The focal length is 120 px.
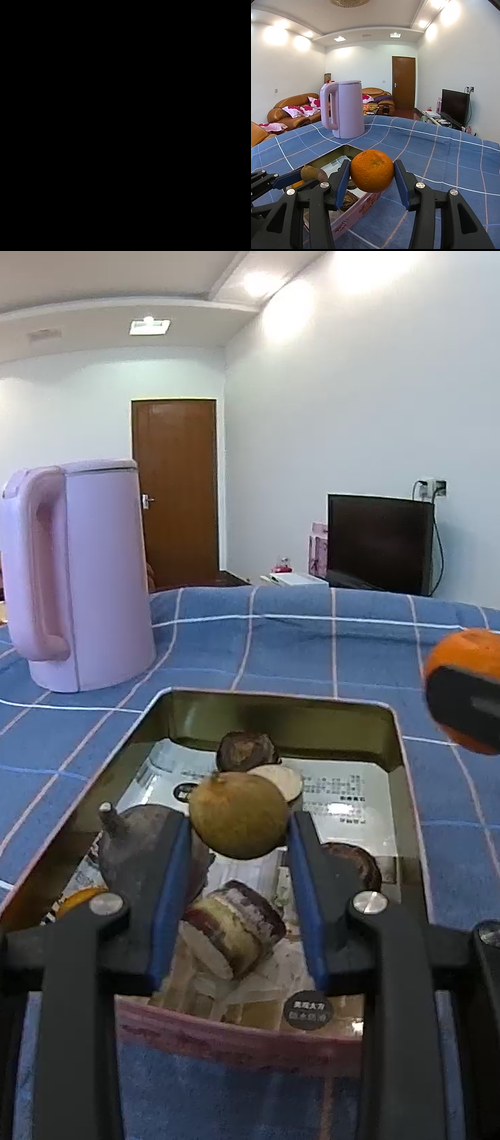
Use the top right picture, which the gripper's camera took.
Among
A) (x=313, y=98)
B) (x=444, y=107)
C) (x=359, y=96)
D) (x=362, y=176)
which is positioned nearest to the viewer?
(x=362, y=176)

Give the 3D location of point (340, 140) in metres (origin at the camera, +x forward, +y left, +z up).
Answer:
(0.413, 0.127, -0.060)

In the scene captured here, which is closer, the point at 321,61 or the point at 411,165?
the point at 411,165

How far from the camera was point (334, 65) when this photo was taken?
395.8 centimetres

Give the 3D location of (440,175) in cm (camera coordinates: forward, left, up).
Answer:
(23.4, -15.8, -12.0)

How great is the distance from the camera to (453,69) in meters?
1.583

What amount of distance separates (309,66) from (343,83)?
377.4 centimetres

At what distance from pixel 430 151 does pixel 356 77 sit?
13.880 feet

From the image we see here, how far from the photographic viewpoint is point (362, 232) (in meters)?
0.119

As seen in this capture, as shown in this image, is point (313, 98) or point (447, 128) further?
point (313, 98)

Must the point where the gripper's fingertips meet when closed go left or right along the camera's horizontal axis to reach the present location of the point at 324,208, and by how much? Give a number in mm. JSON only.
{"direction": "left", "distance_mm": 25}

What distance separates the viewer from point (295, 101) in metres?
2.281

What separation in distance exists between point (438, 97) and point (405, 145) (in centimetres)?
246.8

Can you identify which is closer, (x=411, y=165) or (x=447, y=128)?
(x=411, y=165)

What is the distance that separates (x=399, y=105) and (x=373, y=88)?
1153 millimetres

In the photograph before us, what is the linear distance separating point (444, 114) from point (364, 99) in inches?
91.08

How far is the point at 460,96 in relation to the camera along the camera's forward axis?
127.1 centimetres

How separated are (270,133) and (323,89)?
49.46 inches

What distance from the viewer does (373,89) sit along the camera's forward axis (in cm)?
389.0

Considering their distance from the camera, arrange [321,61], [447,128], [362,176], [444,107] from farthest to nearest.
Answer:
[321,61] → [444,107] → [447,128] → [362,176]

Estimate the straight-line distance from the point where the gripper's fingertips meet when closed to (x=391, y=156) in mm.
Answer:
207

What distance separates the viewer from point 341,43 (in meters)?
3.687

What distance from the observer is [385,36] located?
125.71 inches

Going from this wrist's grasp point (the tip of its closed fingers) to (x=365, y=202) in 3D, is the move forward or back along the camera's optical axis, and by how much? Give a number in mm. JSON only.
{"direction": "forward", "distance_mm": 22}

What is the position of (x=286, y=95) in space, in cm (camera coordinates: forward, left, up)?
(223.0, 219.9, 77.3)

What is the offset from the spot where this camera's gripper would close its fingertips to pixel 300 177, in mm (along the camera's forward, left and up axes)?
(10, 110, -33)

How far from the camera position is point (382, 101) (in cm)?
339.0
